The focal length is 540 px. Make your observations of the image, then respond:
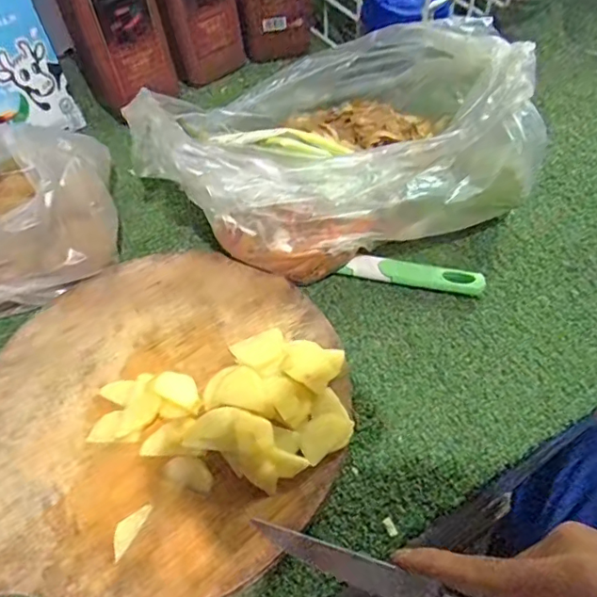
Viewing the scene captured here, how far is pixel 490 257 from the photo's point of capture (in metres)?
0.42

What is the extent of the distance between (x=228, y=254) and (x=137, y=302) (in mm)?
74

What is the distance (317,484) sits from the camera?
0.30 metres

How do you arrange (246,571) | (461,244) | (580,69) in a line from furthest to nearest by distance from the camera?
(580,69), (461,244), (246,571)

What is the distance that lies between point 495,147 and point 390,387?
0.628ft

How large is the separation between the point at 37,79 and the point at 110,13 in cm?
9.1

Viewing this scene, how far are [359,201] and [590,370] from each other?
19.3 cm

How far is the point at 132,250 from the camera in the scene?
1.423 ft

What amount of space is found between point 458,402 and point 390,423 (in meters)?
0.05

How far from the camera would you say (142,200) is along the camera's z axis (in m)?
0.47

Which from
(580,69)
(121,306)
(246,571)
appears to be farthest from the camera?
(580,69)

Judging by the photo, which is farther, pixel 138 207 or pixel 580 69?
pixel 580 69

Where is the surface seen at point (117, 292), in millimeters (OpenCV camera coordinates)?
(-131, -4, 390)

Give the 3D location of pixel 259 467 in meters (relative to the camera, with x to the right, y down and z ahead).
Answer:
(-0.022, 0.095, 0.302)

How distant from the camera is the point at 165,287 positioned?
0.39 m

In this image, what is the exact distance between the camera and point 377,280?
1.329ft

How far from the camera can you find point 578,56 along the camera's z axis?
1.841 feet

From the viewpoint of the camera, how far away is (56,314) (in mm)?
383

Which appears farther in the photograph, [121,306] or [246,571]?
[121,306]

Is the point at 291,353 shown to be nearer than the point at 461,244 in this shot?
Yes

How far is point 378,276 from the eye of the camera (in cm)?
40.4

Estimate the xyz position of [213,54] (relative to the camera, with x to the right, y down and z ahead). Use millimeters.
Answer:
(-86, -247, 546)

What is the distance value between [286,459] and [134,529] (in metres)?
0.09
